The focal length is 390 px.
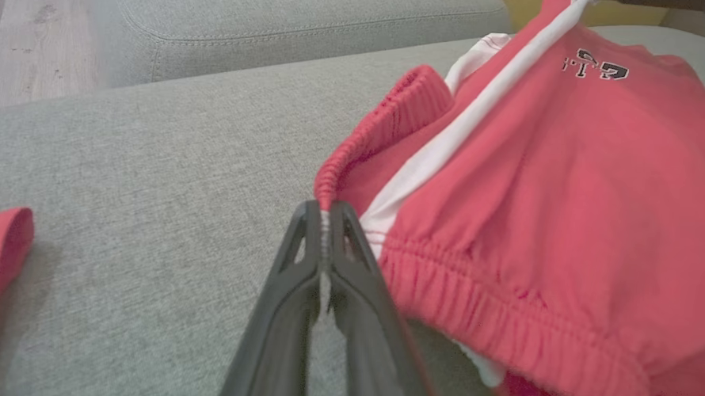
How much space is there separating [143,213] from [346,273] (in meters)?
0.114

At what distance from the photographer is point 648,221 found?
0.143 m

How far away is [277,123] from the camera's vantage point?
0.214 m

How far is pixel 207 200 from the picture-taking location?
0.165 m

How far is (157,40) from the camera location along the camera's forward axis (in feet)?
1.221

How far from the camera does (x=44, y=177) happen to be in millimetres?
164

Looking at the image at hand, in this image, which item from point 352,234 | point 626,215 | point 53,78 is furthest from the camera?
point 53,78

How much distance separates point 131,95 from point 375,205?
187 millimetres

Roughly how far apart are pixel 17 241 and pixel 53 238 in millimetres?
16

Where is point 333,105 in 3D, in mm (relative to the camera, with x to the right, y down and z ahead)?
(-11, -56, 234)

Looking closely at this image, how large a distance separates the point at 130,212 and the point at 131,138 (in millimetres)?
56

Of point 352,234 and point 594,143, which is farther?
point 594,143

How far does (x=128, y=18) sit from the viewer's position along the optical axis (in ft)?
1.282

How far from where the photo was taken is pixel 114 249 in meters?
0.141

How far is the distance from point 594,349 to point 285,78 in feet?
0.732

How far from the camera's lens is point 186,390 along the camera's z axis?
0.368ft

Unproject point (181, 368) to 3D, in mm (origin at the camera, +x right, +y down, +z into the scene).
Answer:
(-53, 53, 116)

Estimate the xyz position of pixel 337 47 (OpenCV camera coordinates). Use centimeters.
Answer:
(-1.7, -17.8, 45.1)

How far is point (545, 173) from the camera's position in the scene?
0.492 ft

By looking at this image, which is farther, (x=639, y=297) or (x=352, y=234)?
(x=639, y=297)

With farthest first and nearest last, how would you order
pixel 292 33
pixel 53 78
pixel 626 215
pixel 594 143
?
pixel 53 78 > pixel 292 33 > pixel 594 143 > pixel 626 215

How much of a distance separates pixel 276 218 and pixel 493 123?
0.308 feet

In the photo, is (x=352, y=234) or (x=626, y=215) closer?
(x=352, y=234)
